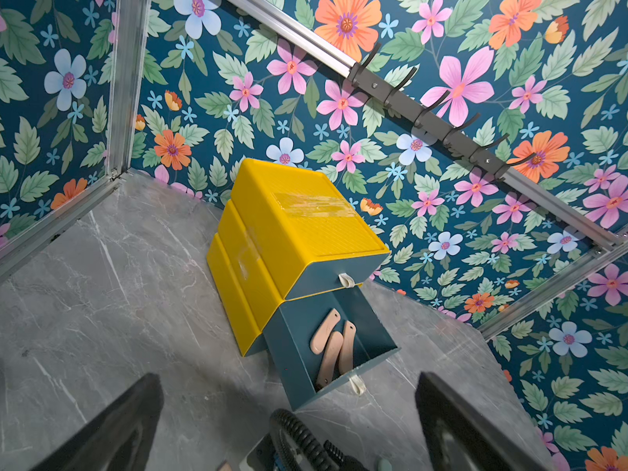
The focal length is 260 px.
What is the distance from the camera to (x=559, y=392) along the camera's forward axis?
753 millimetres

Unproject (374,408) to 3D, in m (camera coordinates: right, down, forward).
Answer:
(0.107, 0.294, 0.485)

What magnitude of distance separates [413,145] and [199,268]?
528mm

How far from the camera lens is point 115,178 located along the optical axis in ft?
1.821

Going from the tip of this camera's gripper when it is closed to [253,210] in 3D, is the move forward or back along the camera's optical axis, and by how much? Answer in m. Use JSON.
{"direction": "forward", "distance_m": 0.291}

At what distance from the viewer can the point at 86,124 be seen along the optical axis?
1.538ft

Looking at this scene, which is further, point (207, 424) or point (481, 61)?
point (481, 61)

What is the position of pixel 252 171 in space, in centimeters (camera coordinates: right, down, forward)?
(-9.4, -8.9, 38.8)

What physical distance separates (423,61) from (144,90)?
1.851 ft

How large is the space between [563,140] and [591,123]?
1.97 inches

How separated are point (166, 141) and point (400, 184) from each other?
1.856ft

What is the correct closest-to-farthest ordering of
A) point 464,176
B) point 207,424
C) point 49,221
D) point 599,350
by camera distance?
point 207,424, point 49,221, point 464,176, point 599,350

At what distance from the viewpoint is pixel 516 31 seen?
50.3 centimetres

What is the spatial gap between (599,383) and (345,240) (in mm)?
800

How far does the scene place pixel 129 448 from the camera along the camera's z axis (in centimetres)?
7.3

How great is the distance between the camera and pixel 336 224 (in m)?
0.399

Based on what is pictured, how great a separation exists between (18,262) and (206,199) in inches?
14.58

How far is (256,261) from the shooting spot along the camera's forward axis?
379 millimetres

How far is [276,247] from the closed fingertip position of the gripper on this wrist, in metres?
0.260

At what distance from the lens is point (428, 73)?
1.743ft

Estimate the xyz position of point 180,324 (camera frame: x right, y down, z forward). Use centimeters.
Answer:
(-21.3, 13.2, 40.2)

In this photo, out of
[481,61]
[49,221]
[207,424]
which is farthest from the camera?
[481,61]

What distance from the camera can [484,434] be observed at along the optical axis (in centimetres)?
6.8

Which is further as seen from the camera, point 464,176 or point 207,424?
point 464,176

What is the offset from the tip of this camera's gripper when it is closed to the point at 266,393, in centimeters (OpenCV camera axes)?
(-6.7, 17.8, 30.6)

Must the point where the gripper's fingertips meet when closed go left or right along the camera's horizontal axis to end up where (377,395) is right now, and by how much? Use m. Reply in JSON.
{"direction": "right", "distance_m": 0.127}

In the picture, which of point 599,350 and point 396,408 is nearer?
point 396,408
